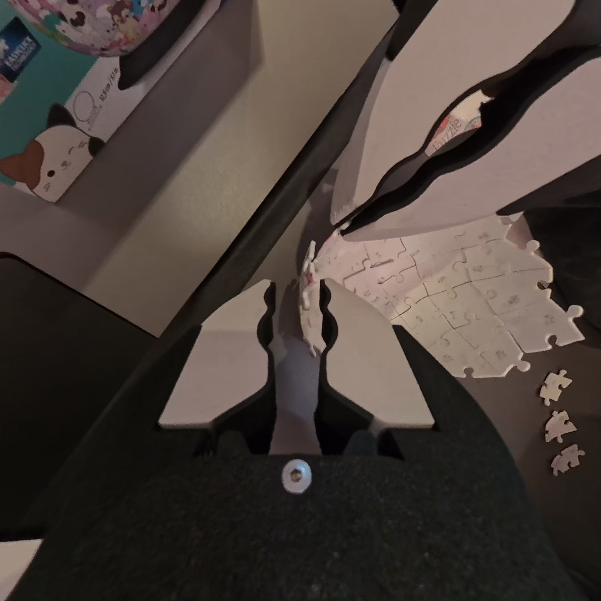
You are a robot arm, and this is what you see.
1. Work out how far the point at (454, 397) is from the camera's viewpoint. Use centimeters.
6.8 cm or so.
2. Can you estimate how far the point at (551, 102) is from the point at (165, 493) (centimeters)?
Somewhere around 12.9 cm.
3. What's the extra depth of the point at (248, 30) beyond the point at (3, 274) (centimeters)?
Around 2.3 cm, I think.
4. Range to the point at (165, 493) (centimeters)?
Depth: 4.7 cm.
